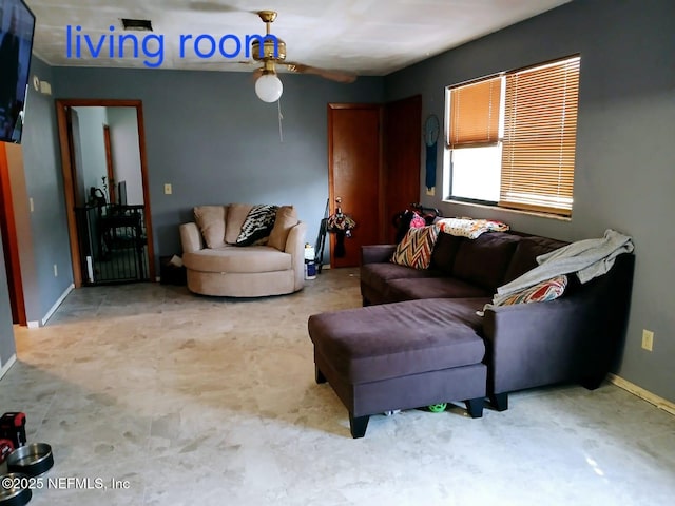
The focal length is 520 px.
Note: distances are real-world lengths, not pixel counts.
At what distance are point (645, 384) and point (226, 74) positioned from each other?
5062 millimetres

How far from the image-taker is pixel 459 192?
5.06 m

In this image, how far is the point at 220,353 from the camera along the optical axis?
12.4 ft

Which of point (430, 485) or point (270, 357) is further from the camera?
point (270, 357)

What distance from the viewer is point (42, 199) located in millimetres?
4922

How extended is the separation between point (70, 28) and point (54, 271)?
92.2 inches

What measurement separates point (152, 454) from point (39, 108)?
3.92m

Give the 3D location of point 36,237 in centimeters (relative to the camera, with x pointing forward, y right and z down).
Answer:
(466, -267, -14)

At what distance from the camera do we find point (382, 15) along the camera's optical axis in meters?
3.64

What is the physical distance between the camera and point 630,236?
305cm

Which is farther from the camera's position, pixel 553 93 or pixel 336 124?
pixel 336 124

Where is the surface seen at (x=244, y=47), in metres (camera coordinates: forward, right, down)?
(4.62, -0.82, -1.81)

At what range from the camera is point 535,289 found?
2.97 m

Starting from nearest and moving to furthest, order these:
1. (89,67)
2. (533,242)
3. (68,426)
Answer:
(68,426) → (533,242) → (89,67)

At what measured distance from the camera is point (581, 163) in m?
3.41

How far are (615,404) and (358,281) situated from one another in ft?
10.9

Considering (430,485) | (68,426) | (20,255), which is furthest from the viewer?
(20,255)

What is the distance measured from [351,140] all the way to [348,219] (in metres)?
0.98

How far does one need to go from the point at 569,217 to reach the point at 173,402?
280 cm

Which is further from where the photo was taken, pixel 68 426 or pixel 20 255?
pixel 20 255

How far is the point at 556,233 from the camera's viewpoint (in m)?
3.67

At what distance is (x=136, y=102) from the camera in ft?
18.9

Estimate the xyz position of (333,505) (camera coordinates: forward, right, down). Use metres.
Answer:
(2.12, -0.01, 1.02)
